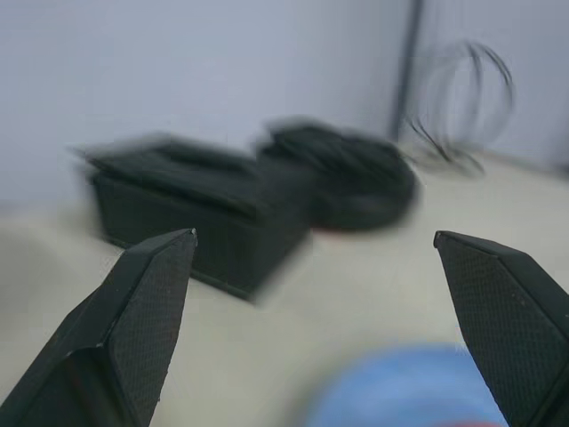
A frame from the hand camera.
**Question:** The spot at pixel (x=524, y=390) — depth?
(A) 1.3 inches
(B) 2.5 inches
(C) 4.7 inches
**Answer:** B

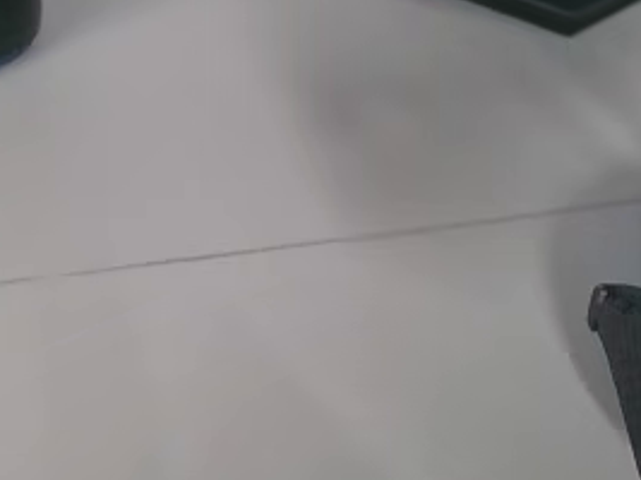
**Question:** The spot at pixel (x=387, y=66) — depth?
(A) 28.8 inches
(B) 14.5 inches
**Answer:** B

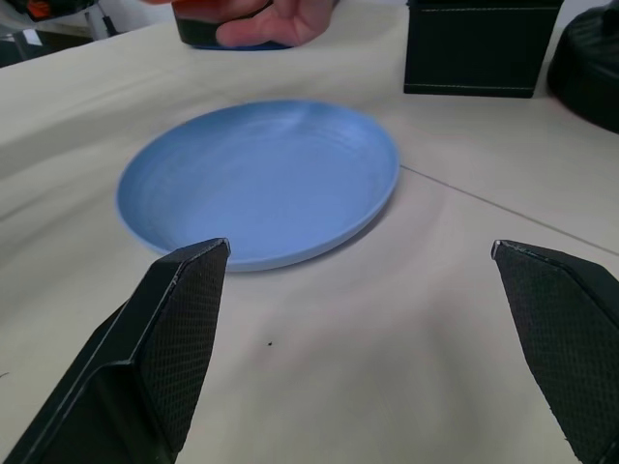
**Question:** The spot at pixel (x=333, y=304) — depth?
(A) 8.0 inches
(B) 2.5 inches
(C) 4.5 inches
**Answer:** A

